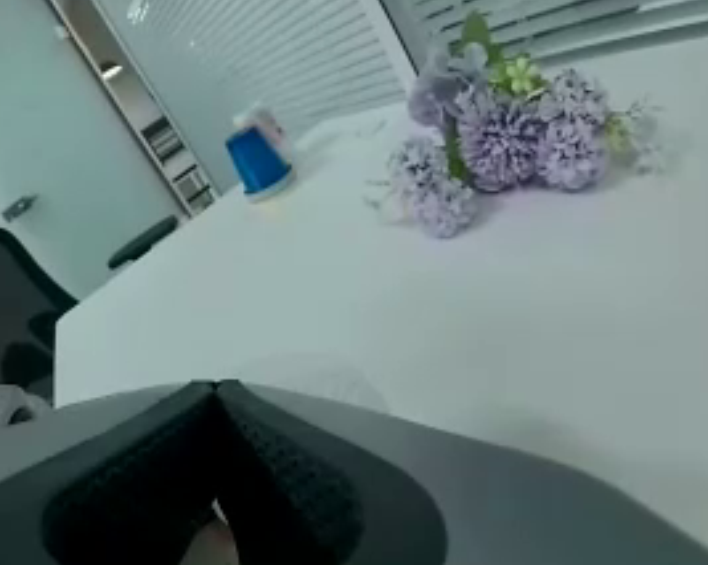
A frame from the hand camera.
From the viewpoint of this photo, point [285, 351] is 27.9cm away.
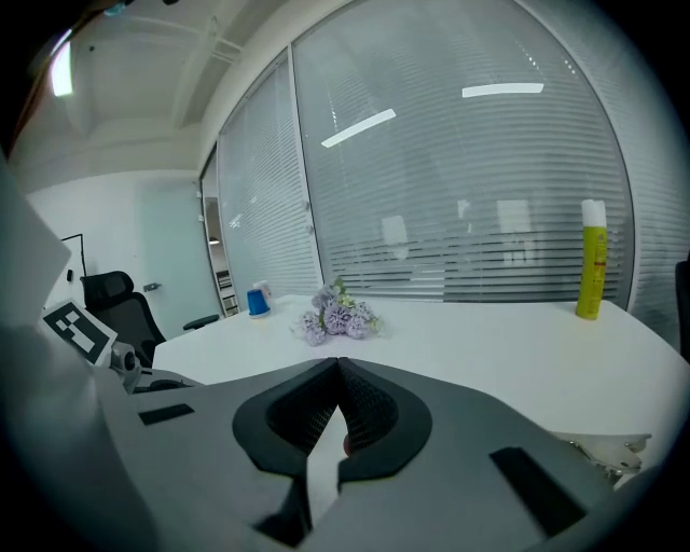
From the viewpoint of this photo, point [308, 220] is 62.1cm away.
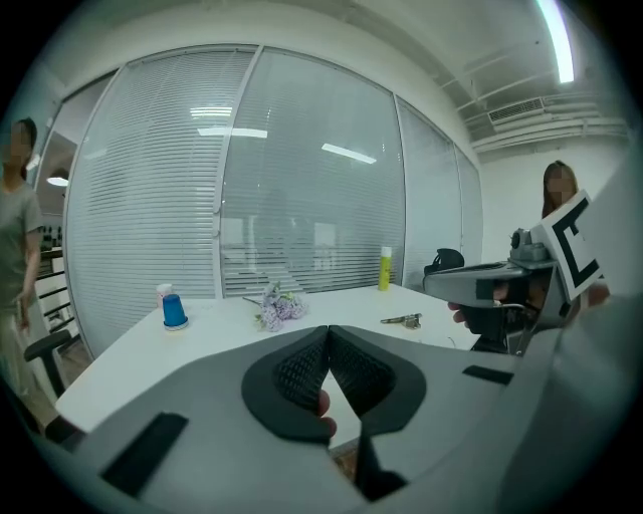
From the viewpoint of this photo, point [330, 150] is 70.6cm away.
